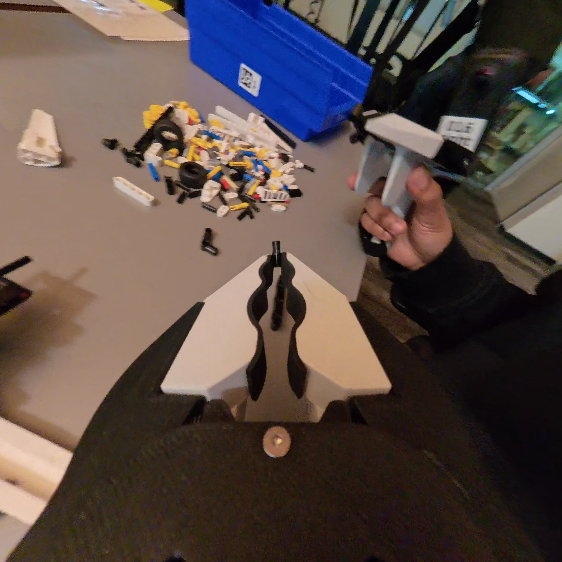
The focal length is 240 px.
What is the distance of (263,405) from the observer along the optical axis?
0.545ft

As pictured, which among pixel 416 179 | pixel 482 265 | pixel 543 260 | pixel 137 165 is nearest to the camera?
pixel 416 179

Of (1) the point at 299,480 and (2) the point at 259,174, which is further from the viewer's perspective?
(2) the point at 259,174

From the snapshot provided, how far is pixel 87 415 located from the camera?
132mm

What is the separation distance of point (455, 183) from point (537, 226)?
305.9cm

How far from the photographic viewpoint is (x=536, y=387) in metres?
0.181

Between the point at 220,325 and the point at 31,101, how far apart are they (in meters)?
0.351

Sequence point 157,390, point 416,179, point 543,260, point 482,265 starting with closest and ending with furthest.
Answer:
point 157,390 → point 416,179 → point 482,265 → point 543,260

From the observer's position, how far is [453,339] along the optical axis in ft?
1.030

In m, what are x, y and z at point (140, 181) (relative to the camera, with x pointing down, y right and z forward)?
(-0.101, -0.142, 0.238)

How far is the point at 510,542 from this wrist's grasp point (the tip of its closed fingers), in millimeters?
133

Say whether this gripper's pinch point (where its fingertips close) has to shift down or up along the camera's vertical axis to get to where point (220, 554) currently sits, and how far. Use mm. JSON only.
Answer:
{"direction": "down", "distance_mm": 57}

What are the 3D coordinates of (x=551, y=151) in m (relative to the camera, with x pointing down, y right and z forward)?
(-1.403, 2.931, 2.553)

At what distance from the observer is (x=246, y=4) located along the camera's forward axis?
46.1 cm

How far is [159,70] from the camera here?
0.375 m

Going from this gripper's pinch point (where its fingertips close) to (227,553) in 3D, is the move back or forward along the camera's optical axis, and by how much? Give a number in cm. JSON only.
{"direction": "back", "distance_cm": 11.6}

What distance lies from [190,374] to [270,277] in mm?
68

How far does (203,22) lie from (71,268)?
456mm

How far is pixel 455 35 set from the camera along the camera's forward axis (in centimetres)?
138.7

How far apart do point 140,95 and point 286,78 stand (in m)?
0.213

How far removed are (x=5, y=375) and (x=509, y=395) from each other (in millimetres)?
344

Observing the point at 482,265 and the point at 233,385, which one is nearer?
the point at 233,385

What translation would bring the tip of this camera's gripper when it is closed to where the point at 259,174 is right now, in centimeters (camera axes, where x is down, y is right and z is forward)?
(-12.3, -2.8, 15.1)

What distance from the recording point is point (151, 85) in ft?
1.121

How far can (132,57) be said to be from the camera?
14.46 inches

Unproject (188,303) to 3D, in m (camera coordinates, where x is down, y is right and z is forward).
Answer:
(0.018, -0.073, 0.187)

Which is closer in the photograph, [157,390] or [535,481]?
[157,390]
